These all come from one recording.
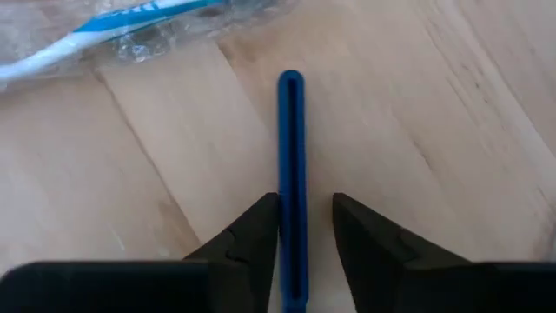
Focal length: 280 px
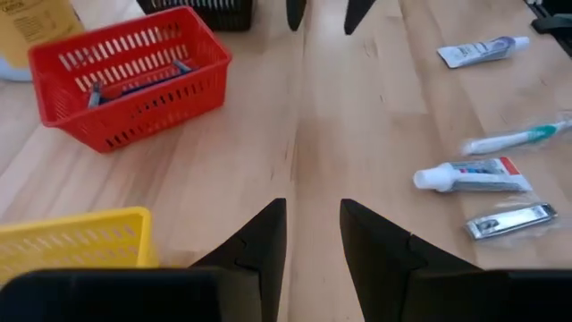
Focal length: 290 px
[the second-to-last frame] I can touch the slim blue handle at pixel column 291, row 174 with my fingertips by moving 0.6 centimetres to the left, 1.7 centimetres up and 0.6 centimetres back.
